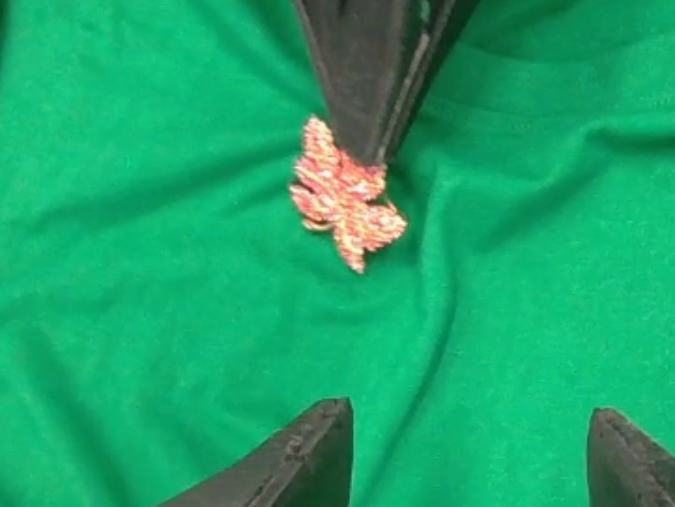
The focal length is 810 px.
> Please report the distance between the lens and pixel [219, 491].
4.0 in
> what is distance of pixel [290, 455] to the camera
4.5 in
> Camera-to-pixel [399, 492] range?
9.2 in
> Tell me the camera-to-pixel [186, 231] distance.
10.5 in
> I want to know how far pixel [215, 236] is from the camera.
10.4 in
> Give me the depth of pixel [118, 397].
10.2 in
